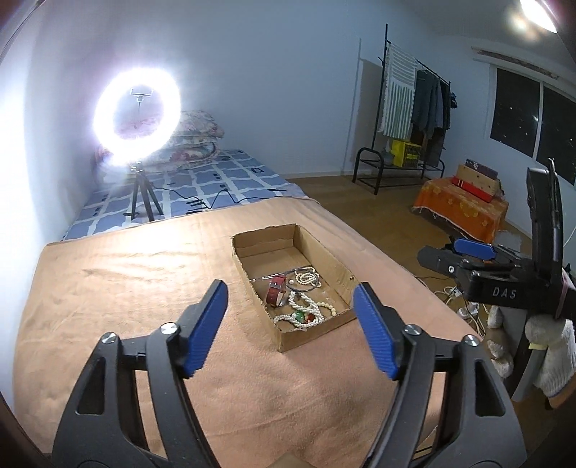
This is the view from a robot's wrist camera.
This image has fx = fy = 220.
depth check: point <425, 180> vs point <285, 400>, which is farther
Point <425, 180>, by depth.
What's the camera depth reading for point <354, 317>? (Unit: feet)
1.2 feet or so.
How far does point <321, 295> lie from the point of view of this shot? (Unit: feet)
Looks like 1.4 feet.
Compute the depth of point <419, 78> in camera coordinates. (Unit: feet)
The depth is 5.4 feet.
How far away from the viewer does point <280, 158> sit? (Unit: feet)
I'd estimate 6.4 feet.
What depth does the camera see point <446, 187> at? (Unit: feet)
The depth is 4.7 feet.
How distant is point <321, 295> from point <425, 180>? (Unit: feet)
9.9 feet or so.
